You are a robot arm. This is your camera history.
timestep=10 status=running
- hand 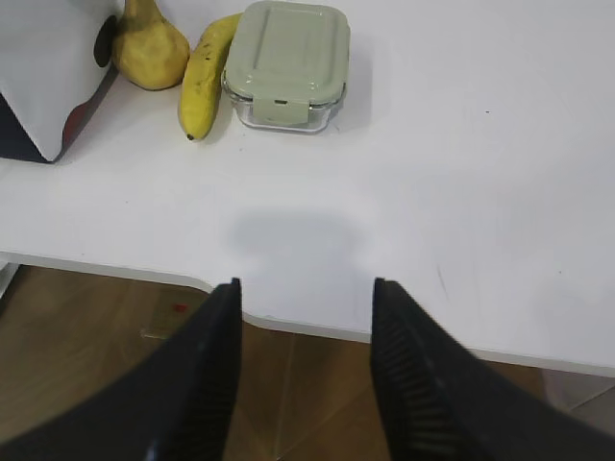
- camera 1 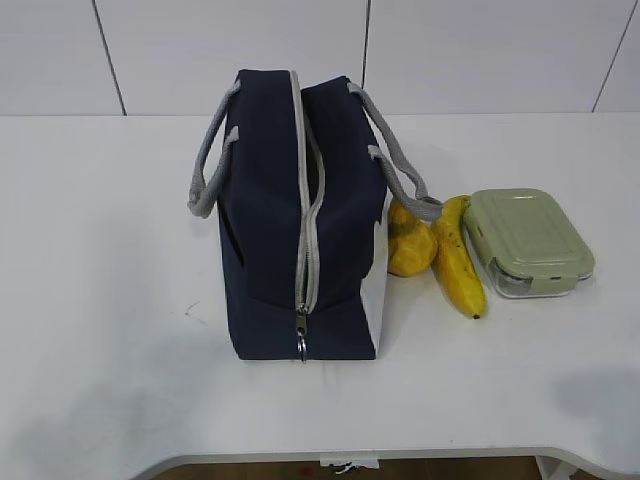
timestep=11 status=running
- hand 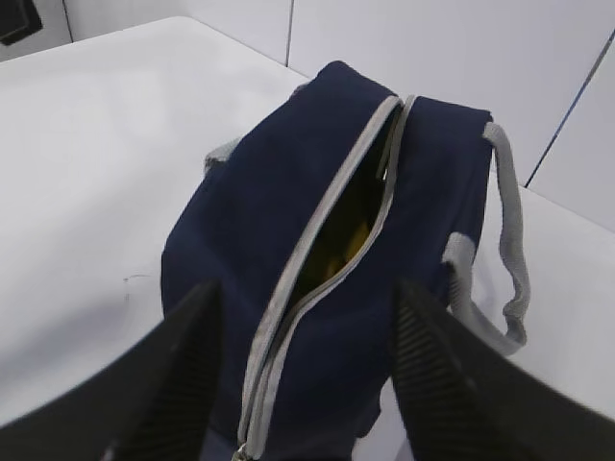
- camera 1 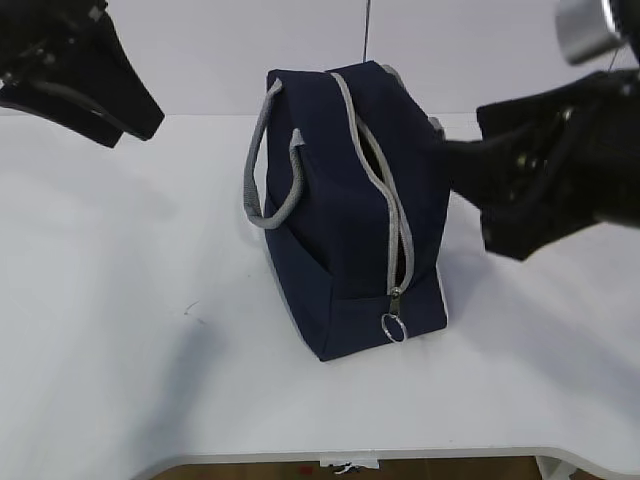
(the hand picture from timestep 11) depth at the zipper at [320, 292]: 8.2 inches
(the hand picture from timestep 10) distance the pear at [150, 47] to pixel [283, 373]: 33.5 inches
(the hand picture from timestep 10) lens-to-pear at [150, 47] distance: 16.5 inches
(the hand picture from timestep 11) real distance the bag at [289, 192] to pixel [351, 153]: 1.5 inches
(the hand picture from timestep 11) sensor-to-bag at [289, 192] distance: 8.8 inches
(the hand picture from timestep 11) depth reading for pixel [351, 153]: 9.2 inches
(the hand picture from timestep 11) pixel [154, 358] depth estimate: 3.2 inches
